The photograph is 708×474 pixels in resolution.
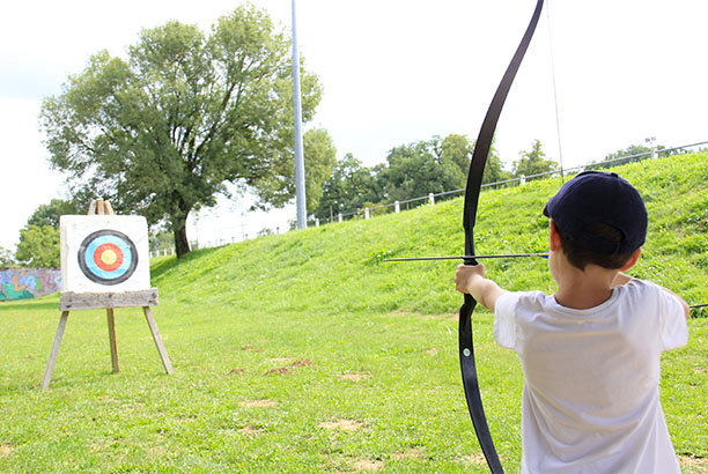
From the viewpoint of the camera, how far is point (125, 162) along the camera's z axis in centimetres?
2259

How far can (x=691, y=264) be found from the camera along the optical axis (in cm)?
707

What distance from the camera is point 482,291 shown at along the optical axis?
66.1 inches

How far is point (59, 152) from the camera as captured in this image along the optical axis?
2347 cm

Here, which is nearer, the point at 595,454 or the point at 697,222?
the point at 595,454

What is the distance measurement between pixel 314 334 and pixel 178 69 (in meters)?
19.5

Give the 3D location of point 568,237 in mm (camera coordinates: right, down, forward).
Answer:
(488, 1, 1294)

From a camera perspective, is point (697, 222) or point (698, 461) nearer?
point (698, 461)

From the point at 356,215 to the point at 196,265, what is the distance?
6656 millimetres

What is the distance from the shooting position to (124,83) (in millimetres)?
23438

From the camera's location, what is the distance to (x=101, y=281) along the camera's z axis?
20.7 feet

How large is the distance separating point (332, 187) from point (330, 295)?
50.9 m

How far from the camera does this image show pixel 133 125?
2341 centimetres

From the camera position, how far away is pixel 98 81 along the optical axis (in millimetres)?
23219

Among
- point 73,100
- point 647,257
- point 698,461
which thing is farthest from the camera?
point 73,100

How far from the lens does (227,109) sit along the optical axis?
24.7 meters

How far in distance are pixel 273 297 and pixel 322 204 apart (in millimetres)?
51052

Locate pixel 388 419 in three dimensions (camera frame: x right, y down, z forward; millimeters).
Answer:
(226, 1209, 3771)

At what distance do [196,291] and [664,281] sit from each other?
44.9 feet

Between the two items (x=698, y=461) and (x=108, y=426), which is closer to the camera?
(x=698, y=461)

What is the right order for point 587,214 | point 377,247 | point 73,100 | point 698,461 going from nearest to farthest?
1. point 587,214
2. point 698,461
3. point 377,247
4. point 73,100

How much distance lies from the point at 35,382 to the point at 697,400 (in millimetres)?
6016

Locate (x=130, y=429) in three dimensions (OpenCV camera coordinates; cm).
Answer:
(-151, 130, 384)
